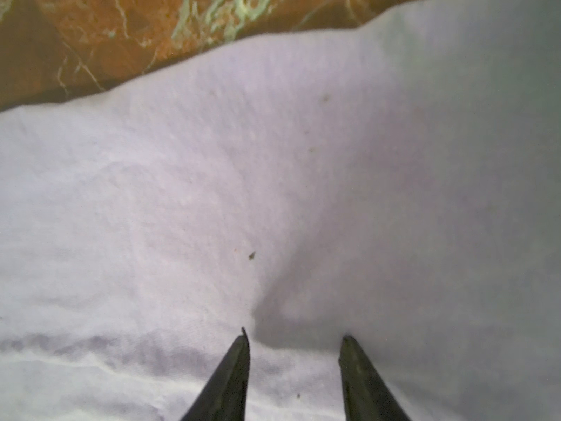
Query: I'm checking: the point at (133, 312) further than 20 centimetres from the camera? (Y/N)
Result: N
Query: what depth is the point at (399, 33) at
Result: Somewhere near 7.8 centimetres.
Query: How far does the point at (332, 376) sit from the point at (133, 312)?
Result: About 10.5 centimetres apart.
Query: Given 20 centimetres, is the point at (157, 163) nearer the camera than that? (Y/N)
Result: Y
